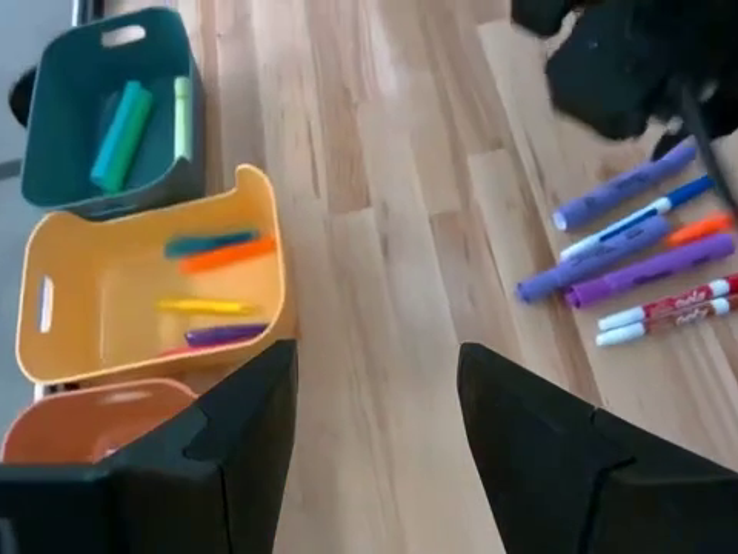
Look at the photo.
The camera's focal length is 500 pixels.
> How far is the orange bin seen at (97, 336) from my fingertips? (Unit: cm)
39.1 cm
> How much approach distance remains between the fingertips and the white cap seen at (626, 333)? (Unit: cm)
22.3 cm
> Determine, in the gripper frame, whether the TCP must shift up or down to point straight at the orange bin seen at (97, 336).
down
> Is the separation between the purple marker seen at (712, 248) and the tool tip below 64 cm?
yes
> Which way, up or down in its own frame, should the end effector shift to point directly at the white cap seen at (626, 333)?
down
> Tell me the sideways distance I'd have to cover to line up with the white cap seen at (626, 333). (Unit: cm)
right 19.2 cm
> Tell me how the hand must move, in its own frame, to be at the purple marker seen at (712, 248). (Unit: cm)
right 25.6 cm, then down 4.3 cm, then forward 24.6 cm
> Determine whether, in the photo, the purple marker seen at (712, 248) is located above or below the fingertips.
above
